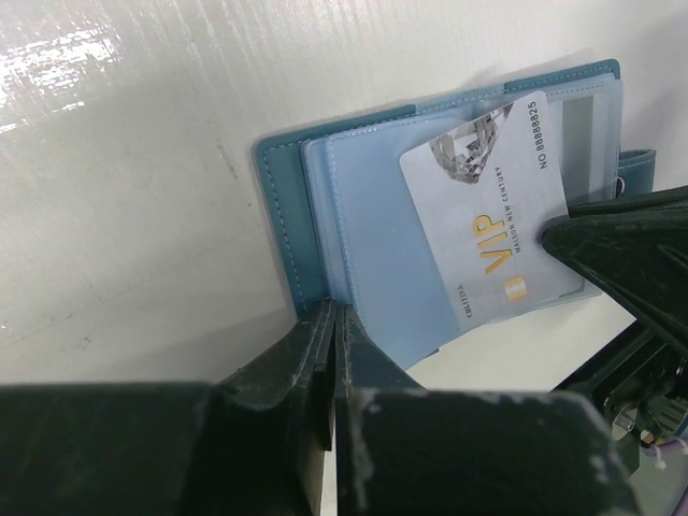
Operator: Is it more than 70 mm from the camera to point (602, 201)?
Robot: Yes
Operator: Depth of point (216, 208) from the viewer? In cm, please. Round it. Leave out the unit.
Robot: 13
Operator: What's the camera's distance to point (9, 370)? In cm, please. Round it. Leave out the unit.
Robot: 11
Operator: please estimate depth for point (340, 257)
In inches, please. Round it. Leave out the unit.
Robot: 6
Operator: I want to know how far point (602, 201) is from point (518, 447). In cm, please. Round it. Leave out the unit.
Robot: 16
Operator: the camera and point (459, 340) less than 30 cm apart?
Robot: Yes
